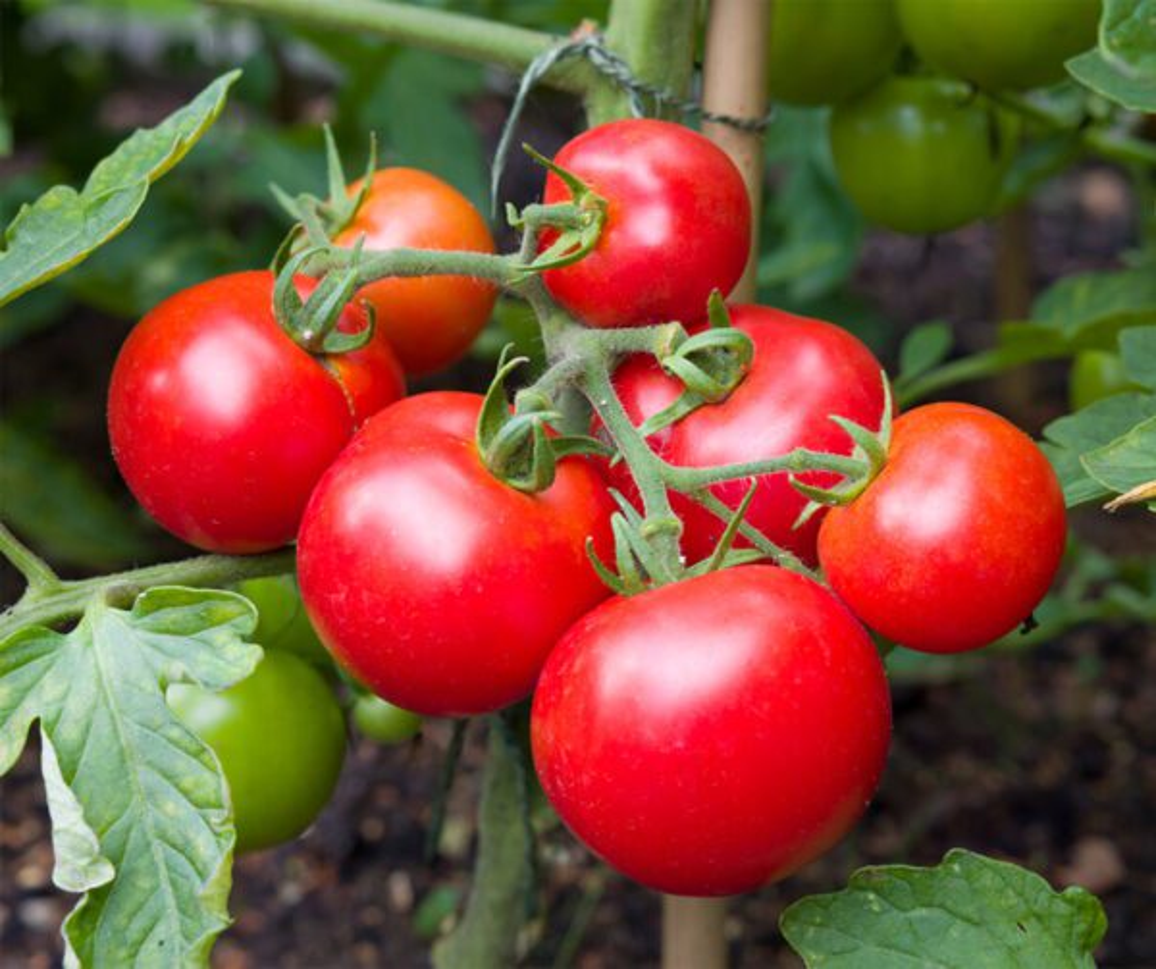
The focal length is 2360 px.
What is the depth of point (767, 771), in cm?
44.6
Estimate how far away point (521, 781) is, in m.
0.592
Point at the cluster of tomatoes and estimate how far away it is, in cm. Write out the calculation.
Position in the image: (511, 567)
Endpoints: (118, 366), (981, 644)
Apparent size = √((981 - 118)² + (644 - 366)²) = 907 px
Physical size ≈ 18.1 cm
Depth = focal length × physical size / apparent size = 2360 × 18.1 / 907 = 47.1 cm
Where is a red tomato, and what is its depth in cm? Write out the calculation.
Position in the image: (713, 729)
Endpoints: (540, 775), (883, 682)
Apparent size = √((883 - 540)² + (775 - 682)²) = 355 px
Physical size ≈ 6.8 cm
Depth = focal length × physical size / apparent size = 2360 × 6.8 / 355 = 45.2 cm
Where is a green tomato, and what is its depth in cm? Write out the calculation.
Position in the image: (270, 746)
Endpoints: (253, 673), (293, 837)
Apparent size = √((293 - 253)² + (837 - 673)²) = 169 px
Physical size ≈ 4.1 cm
Depth = focal length × physical size / apparent size = 2360 × 4.1 / 169 = 57.3 cm
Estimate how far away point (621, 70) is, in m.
0.571
